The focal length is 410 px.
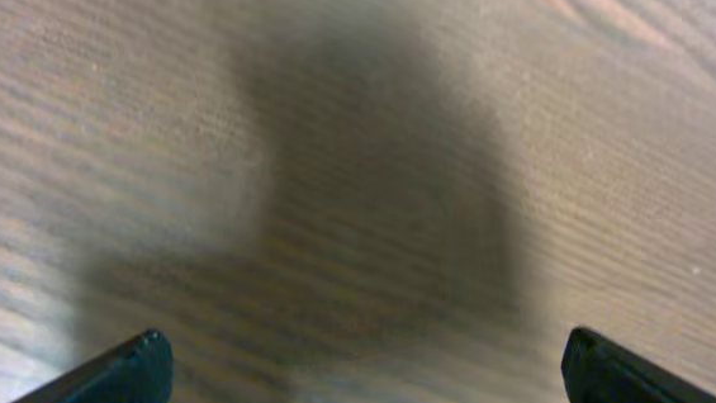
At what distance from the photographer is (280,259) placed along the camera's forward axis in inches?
4.91

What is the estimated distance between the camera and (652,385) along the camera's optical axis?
0.07 meters

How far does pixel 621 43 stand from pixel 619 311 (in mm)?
115

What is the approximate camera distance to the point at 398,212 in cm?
13.7

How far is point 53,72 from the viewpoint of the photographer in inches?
4.60

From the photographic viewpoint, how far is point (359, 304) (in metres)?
0.13

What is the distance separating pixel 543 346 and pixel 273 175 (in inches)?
4.32

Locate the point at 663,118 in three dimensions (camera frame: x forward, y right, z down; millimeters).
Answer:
(178, 133, -36)

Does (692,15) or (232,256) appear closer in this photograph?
(232,256)

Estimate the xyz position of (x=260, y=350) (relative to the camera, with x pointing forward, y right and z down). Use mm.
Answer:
(119, -28, 43)

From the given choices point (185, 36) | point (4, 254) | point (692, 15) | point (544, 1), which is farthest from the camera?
point (692, 15)

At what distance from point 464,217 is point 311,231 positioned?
0.05 m

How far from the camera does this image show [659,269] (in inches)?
6.41

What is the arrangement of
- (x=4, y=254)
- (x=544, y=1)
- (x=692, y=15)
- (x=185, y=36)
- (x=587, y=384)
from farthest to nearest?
1. (x=692, y=15)
2. (x=544, y=1)
3. (x=185, y=36)
4. (x=4, y=254)
5. (x=587, y=384)

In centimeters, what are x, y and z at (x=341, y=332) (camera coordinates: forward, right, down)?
(12.6, -0.5, 4.0)

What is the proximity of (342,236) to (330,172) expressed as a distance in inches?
0.82

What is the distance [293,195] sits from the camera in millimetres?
129

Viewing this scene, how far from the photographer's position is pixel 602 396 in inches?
3.14

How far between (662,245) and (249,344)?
6.45 inches

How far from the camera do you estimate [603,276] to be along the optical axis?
0.508ft

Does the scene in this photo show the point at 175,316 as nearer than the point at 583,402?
No

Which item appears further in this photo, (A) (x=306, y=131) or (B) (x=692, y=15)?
(B) (x=692, y=15)
